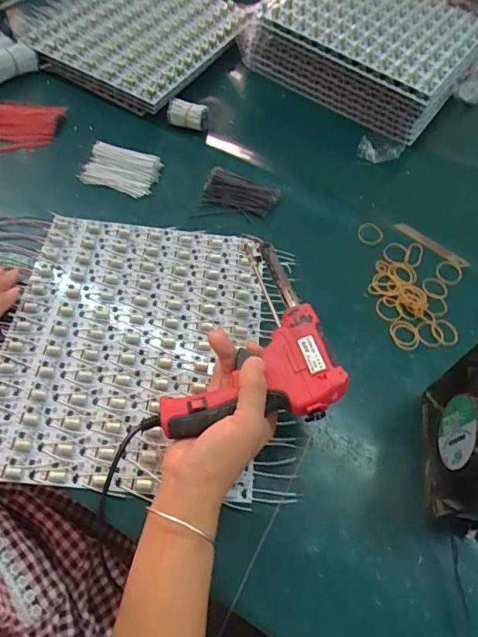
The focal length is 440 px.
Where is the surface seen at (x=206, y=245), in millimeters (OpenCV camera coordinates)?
(-38, -85, 511)

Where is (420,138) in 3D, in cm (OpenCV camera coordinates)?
(26.5, -26.2, 64.3)

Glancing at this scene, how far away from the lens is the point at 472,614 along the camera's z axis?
341mm

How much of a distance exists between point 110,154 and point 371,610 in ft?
1.82

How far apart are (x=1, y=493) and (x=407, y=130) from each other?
0.68m

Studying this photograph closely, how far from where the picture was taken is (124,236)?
50.4cm

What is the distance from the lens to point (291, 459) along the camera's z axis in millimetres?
388

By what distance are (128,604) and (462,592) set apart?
10.13 inches

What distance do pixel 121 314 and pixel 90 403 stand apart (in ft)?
0.32

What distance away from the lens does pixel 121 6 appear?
0.71 metres

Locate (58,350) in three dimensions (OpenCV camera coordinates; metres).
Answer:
(-0.172, 0.031, 0.421)

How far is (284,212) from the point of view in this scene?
0.55 meters

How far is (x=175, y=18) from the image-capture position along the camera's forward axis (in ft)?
2.32

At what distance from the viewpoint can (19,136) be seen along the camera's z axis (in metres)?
0.57

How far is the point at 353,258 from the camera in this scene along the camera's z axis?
1.691 feet

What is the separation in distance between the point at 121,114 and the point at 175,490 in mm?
528

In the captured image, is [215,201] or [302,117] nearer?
[215,201]

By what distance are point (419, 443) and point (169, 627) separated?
0.26m

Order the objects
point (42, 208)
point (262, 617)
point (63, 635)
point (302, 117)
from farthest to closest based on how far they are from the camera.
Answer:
1. point (302, 117)
2. point (42, 208)
3. point (63, 635)
4. point (262, 617)

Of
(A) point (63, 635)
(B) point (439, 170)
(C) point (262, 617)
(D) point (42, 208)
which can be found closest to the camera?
(C) point (262, 617)

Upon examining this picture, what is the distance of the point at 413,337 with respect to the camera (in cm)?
46.8

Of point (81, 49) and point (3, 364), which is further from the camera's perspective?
point (81, 49)
